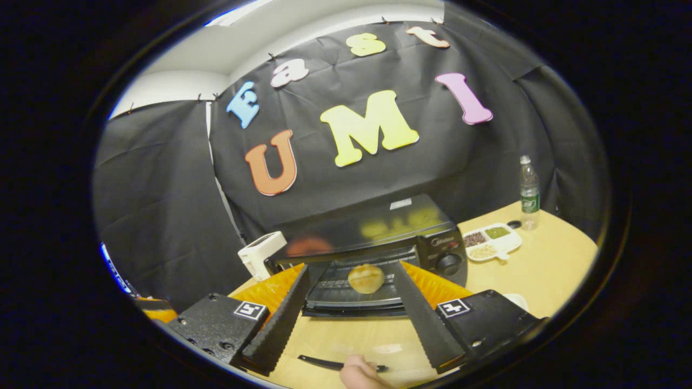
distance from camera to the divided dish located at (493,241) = 13.6 inches.
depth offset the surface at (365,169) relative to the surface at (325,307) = 14.7 inches.
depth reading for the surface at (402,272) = 4.9 inches.
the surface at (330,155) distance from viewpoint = 28.2 inches.
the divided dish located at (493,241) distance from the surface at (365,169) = 21.7 inches.
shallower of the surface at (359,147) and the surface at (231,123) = The surface at (359,147).
